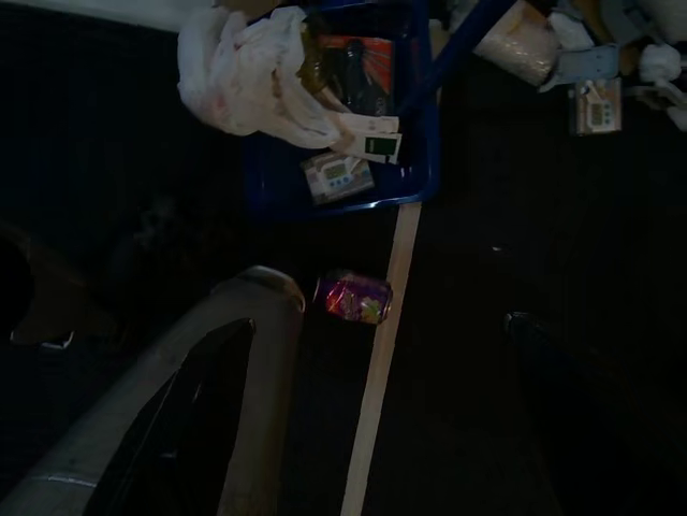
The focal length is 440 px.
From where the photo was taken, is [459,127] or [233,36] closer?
[233,36]

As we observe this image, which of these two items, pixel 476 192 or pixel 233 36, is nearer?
pixel 233 36

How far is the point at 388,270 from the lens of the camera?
0.63m

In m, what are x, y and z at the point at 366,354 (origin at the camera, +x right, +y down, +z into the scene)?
(0.035, 0.159, 0.644)

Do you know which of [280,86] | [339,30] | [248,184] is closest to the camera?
[280,86]

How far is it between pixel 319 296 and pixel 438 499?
382 mm

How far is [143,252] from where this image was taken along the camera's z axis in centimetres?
63.4

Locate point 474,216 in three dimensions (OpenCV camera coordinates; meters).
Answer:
(0.192, -0.047, 0.624)

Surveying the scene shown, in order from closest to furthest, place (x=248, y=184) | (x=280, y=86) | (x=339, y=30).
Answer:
(x=280, y=86) < (x=339, y=30) < (x=248, y=184)

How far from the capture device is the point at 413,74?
549 millimetres

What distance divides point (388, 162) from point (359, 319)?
0.22 m

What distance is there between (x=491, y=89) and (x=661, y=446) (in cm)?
62.8

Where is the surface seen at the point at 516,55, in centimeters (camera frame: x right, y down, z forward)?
(23.0, -25.6, 56.4)

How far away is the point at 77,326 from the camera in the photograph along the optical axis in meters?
0.45

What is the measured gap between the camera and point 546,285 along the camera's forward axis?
632mm

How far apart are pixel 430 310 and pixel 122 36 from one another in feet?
1.99

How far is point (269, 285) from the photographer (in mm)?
287

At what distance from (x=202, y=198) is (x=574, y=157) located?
0.55 metres

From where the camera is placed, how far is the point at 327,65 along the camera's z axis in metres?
0.56

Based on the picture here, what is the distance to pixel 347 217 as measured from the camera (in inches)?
24.79

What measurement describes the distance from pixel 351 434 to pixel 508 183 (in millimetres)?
445

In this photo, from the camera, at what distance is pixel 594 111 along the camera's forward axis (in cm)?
59.0

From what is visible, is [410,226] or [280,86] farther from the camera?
[410,226]
